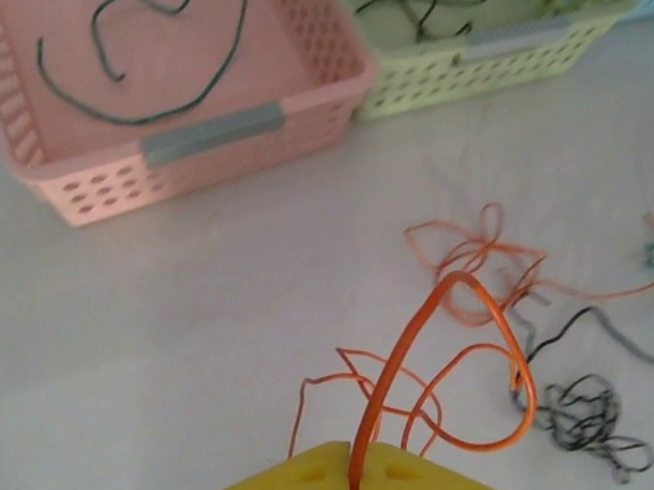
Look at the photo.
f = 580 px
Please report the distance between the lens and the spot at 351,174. 16.1 inches
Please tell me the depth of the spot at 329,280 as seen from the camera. 14.8 inches
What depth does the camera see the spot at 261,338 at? 14.0 inches
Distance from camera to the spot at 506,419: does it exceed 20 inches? No
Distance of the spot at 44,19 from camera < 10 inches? No
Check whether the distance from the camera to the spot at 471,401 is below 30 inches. Yes
